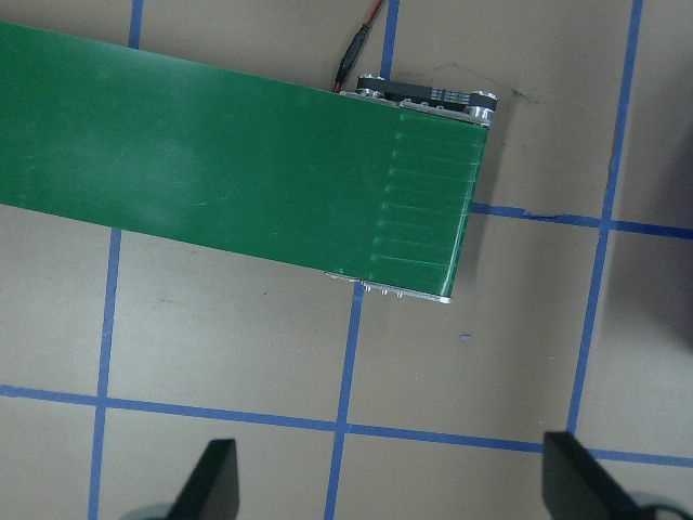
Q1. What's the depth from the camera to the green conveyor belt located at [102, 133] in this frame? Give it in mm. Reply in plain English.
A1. Seen from the camera, the green conveyor belt located at [102, 133] lies at a depth of 418 millimeters.

